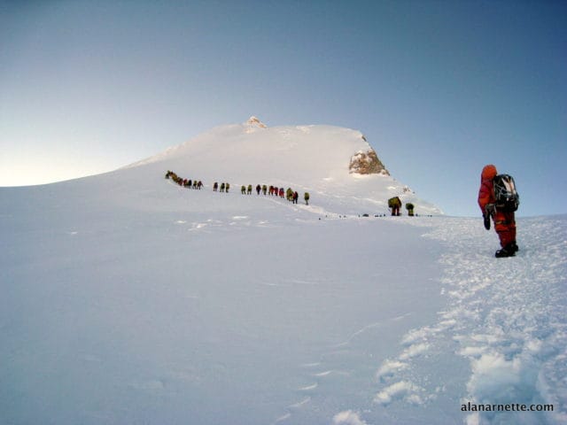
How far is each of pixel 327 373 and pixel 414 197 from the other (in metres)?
50.5

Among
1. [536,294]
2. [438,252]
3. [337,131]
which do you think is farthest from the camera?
[337,131]

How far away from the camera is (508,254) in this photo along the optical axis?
5684 mm

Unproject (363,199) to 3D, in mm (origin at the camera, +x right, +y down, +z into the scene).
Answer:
(10222, -1638, 39156)

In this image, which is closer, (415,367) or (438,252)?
(415,367)

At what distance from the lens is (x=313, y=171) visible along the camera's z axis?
50719 mm

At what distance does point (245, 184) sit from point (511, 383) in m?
37.9

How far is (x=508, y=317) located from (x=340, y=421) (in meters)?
2.06

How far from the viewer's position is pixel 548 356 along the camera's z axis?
2.27 m

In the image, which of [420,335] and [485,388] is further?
[420,335]

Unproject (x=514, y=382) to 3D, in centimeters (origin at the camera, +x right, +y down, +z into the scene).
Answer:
(163, 121, 217)

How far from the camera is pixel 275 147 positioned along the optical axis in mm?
63031

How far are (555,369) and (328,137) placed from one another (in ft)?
233

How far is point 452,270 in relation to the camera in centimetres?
517

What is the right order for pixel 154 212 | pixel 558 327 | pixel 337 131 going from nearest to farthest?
pixel 558 327 → pixel 154 212 → pixel 337 131

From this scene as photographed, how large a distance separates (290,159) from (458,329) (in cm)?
5375

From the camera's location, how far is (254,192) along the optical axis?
1495 inches

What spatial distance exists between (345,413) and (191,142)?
3000 inches

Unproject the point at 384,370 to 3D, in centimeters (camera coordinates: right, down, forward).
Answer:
(82, 130, 252)

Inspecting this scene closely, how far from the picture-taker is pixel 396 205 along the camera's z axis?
19.3 meters

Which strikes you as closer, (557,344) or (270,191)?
(557,344)

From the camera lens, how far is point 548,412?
6.05 feet

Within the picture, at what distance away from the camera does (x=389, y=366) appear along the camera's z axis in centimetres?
256
